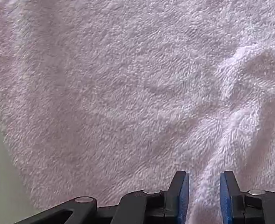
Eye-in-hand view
Which is further into the scene, the point at (x=71, y=181) or the point at (x=119, y=24)? Answer in a sentence.
The point at (x=119, y=24) is the more distant one.
Which is further into the scene, the point at (x=148, y=148) or the point at (x=57, y=20)? Answer in a sentence.
The point at (x=57, y=20) is the more distant one.
Quick one: depth of the point at (x=10, y=35)? Tell me briefly.
0.226 metres from the camera.
how far away is the towel at (x=165, y=10) from the camera in this shot
Tell me briefly.
0.214 metres, roughly.
Where along the depth axis is the point at (x=236, y=54), counting from the camera? Tell me briefly.
0.197 metres, roughly.
Tell me the distance from the camera to the point at (x=263, y=33). Answer in a sentence.
It's 0.200 metres away.
